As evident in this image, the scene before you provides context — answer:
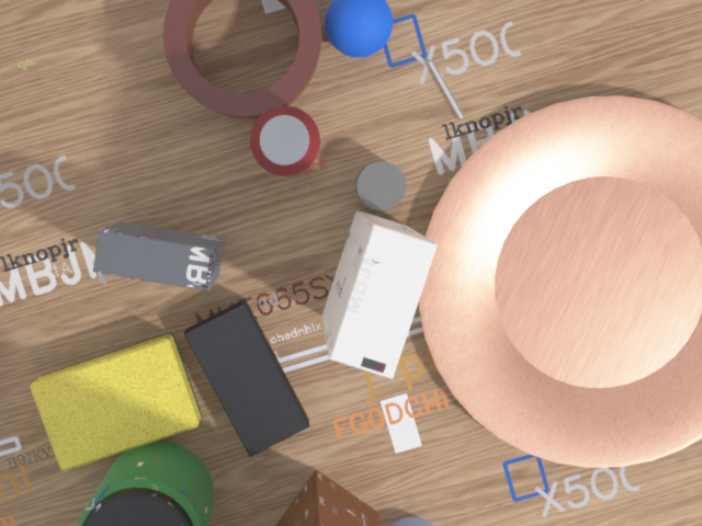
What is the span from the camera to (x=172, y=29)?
0.692 metres

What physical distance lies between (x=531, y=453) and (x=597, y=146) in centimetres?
22.6

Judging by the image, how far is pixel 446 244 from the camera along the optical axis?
752mm

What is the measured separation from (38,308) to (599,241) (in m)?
0.409

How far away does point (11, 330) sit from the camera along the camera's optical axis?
0.754 meters

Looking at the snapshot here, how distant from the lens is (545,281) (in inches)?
30.20

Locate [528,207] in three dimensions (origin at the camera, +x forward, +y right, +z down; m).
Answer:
(0.761, 0.127, -0.040)

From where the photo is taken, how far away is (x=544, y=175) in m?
0.756

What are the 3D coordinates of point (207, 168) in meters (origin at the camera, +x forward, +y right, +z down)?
(0.750, -0.103, -0.068)

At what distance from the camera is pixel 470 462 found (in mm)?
782

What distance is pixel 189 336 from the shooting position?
0.738 m

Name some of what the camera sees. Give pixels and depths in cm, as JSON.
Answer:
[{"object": "box", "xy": [159, 255], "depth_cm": 66.5}, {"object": "ball", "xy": [359, 26], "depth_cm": 70.0}]

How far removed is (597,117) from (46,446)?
0.463 metres

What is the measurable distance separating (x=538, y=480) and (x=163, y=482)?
28.3 centimetres

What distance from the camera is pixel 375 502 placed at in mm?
781
